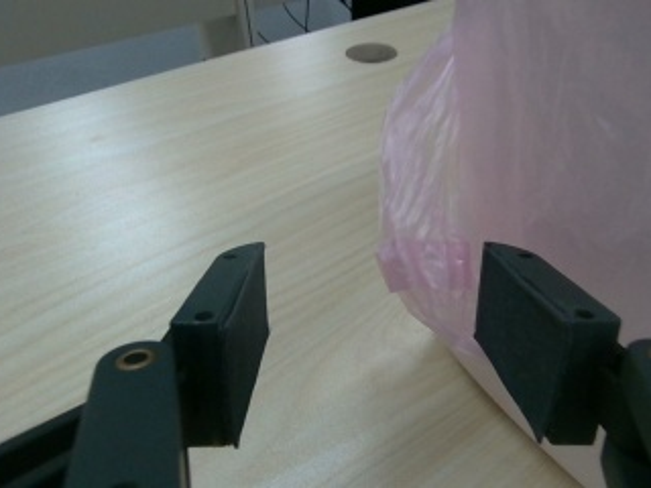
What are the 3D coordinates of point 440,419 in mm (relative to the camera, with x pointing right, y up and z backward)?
(43, -66, -164)

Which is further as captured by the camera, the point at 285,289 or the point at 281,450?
the point at 285,289

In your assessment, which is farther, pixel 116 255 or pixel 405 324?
pixel 116 255

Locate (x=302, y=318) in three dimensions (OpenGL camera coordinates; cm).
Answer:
(-1.0, -3.4, -20.0)

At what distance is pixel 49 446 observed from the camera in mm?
63

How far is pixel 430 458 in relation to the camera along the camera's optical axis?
155 mm

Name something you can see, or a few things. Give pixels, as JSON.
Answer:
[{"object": "pink bag", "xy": [422, 234]}]

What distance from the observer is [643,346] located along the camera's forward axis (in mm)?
64

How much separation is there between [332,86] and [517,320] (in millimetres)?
325

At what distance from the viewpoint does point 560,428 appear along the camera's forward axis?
71mm

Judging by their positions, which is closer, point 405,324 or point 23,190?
point 405,324

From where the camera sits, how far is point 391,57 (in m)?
0.41

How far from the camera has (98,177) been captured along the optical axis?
0.28 m

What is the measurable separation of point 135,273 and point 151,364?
17.1 cm

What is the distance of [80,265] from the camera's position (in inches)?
9.02

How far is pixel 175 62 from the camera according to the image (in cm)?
202.4

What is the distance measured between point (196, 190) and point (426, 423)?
188 mm

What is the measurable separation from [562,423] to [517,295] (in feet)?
0.07
